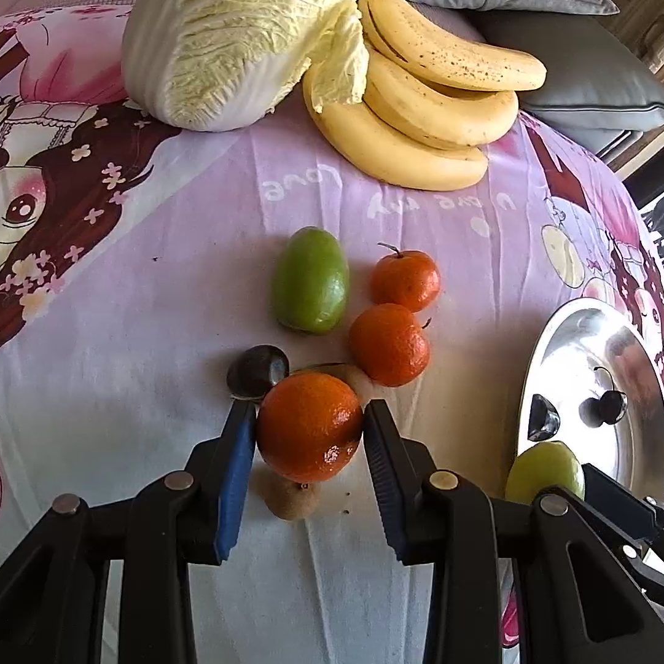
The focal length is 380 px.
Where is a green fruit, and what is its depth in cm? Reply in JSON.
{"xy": [309, 289], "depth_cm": 16.2}
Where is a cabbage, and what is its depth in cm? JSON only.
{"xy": [190, 43], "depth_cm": 13.4}
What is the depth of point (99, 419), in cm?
14.2
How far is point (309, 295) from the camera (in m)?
0.162
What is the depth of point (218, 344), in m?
0.169
